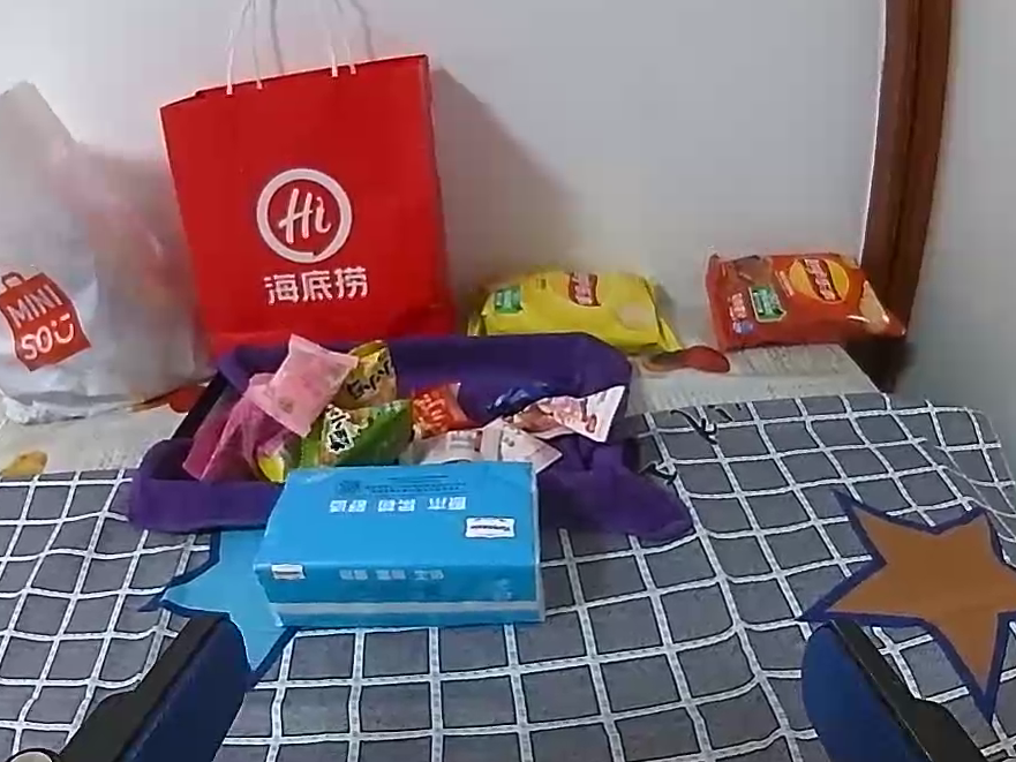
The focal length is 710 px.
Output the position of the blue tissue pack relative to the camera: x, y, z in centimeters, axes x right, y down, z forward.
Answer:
(-4.6, 6.2, 37.1)
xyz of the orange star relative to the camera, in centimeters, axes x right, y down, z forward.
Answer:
(26.3, 9.7, 38.6)
